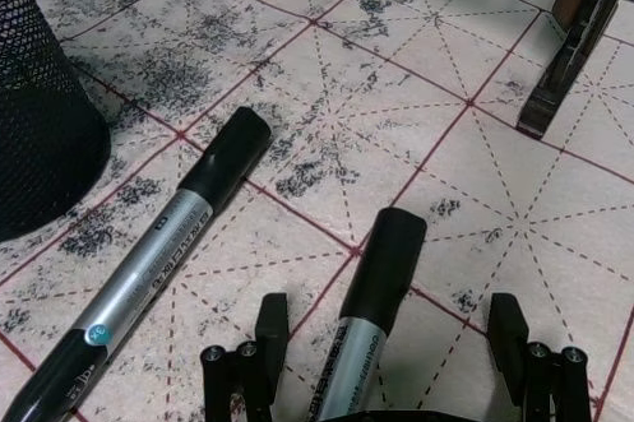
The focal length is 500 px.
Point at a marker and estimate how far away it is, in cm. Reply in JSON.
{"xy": [55, 386], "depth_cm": 15.0}
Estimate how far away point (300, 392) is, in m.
0.164
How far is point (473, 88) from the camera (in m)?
0.253
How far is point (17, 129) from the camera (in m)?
0.168
